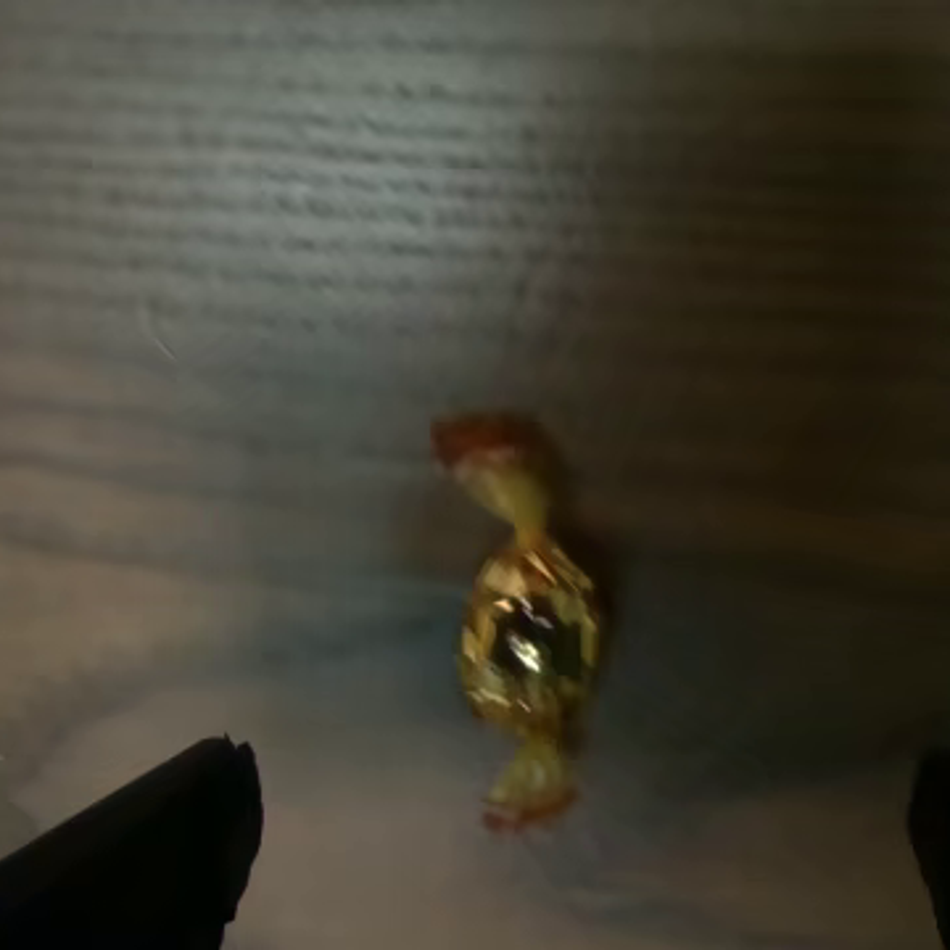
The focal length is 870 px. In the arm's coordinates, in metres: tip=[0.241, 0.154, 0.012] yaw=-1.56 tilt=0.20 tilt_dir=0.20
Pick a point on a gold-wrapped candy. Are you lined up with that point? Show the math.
Gold-wrapped candy: at (523, 634)
Going straight down, the gripper lands at: (604, 667)
Offset right in the picture ≈ -0.010 m
Offset up in the picture ≈ 0.005 m
Picture right, in the arm's axes = (cos(yaw), sin(yaw)) = (cos(-1.56), sin(-1.56)) = (0.011, -1.000)
Picture up, in the arm's axes = (-sin(yaw), cos(yaw)) = (1.000, 0.011)
Move = offset right × picture right + offset up × picture up = -0.010 × (0.011, -1.000) + 0.005 × (1.000, 0.011) = (0.005, 0.010) m
New position = tip + move = (0.241, 0.154) + (0.005, 0.010) = (0.246, 0.164) m
Distance to move = √(0.005² + 0.010²) = 0.011 m
Lined up (within 0.02 m)? 0.011 < 0.02, so yes
